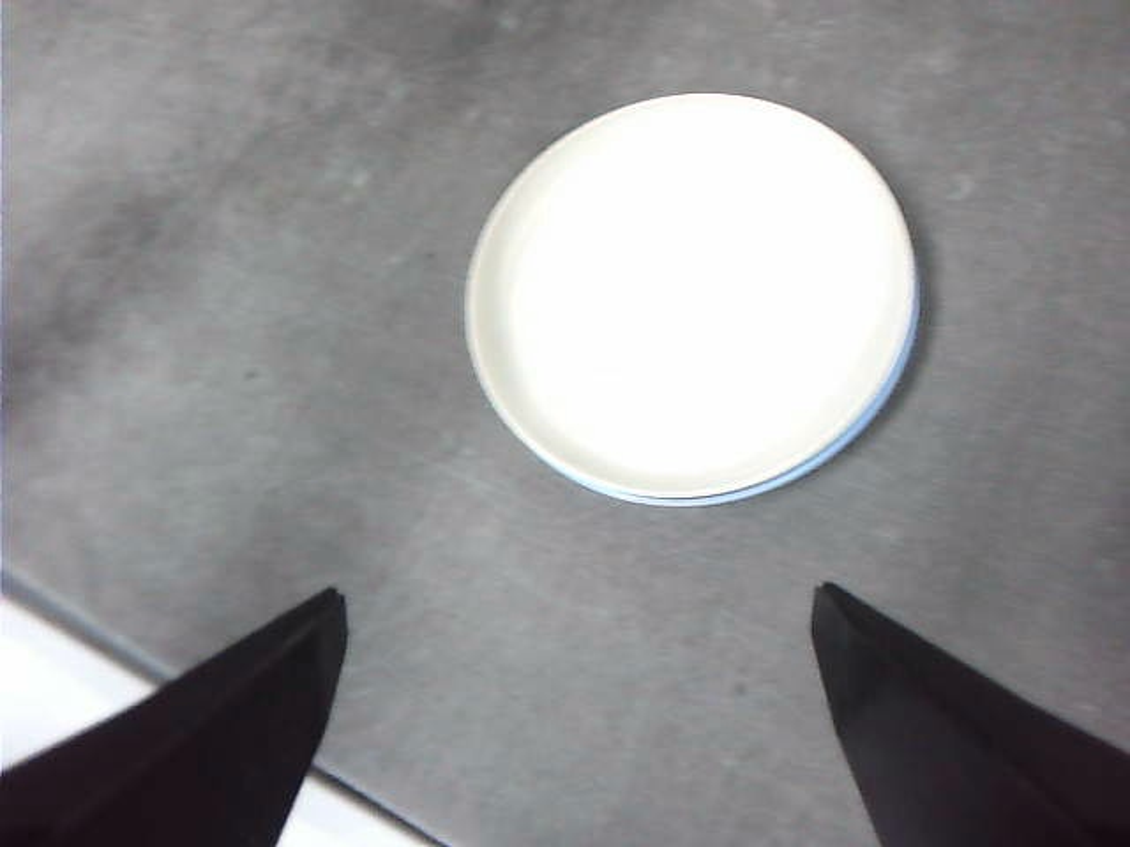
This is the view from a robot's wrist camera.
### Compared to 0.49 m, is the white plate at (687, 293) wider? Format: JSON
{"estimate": false}

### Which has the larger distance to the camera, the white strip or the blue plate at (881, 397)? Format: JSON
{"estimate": "white strip"}

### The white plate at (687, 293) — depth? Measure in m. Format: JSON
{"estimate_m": 0.398}

